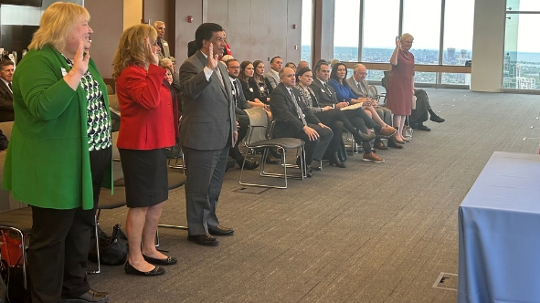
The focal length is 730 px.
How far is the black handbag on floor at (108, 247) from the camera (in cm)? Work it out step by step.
Edges: (117, 224), (117, 265)
Physical size ≈ 26.3 cm
Size in the image = 265 - 224 = 41 px
Distance from the camera = focal length * physical size / size in the image = 730 * 26.3 / 41 = 468.3 cm
